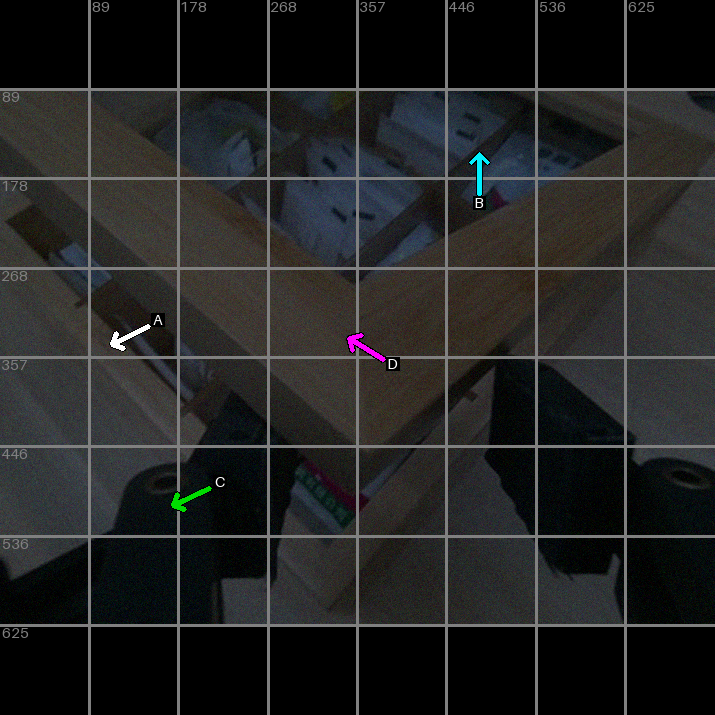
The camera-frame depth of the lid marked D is 3.1 inches.
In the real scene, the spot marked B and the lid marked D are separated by 7.0 inches, point to point.
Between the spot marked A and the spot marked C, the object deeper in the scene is the spot marked A.
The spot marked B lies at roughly 8.8 inches from the camera.
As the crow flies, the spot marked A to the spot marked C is 5.5 inches.
